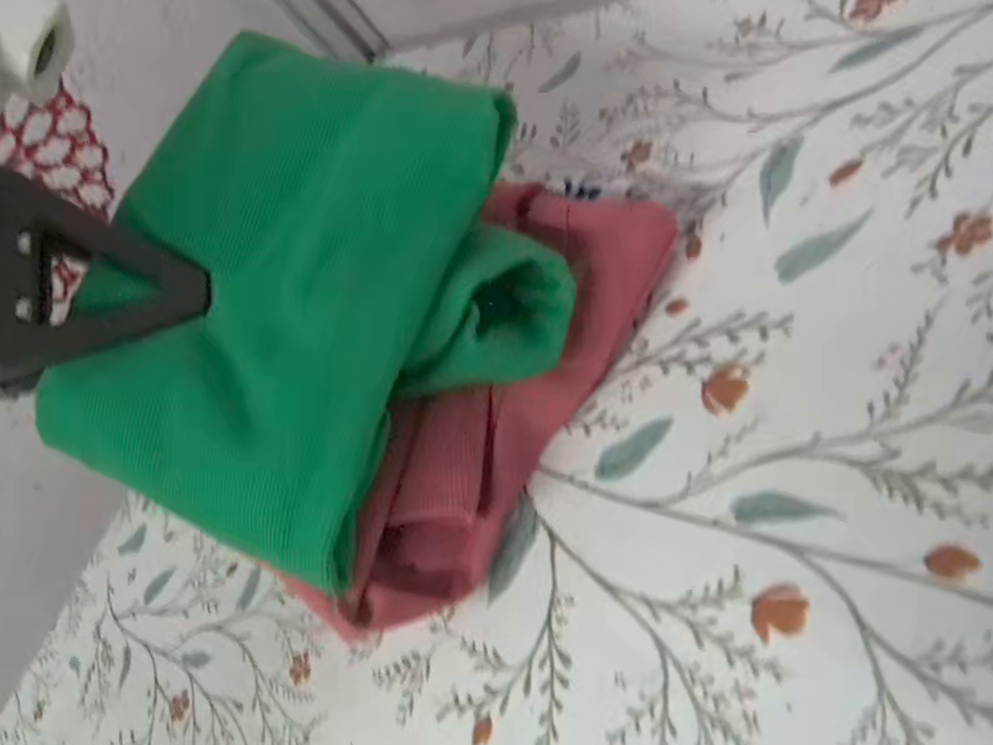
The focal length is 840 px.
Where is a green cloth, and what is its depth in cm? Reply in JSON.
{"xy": [320, 171], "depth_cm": 29.1}
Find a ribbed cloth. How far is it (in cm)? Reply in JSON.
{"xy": [469, 440], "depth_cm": 29.5}
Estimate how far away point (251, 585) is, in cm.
42.0
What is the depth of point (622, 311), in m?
0.30
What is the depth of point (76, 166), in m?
0.58
